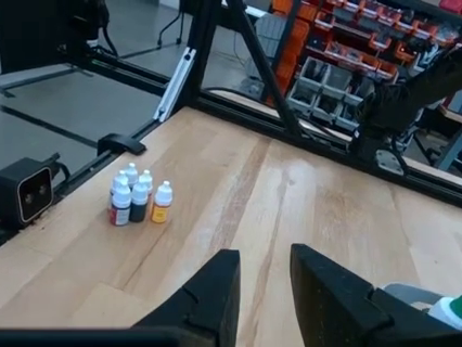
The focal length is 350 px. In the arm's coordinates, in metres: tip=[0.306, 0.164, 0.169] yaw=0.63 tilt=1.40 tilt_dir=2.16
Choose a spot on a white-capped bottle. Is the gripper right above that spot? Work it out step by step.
White-capped bottle: at (163, 195)
Going straight down, the gripper lands: below the picture
Offset right in the picture ≈ -0.054 m
Offset up in the picture ≈ 0.235 m
Picture right, in the arm's axes = (cos(yaw), sin(yaw)) = (cos(0.63), sin(0.63)) = (0.808, 0.589)
Picture up, in the arm's axes = (-sin(yaw), cos(yaw)) = (-0.589, 0.808)
Move = offset right * picture right + offset up * picture up = -0.054 * (0.808, 0.589) + 0.235 * (-0.589, 0.808) = (-0.182, 0.158) m
New position = tip + move = (0.306, 0.164) + (-0.182, 0.158) = (0.124, 0.322) m
Distance to move = sqrt((-0.182)^2 + 0.158^2) = 0.241 m
Lined up (within 0.02 m)? 0.241 >= 0.02, so no
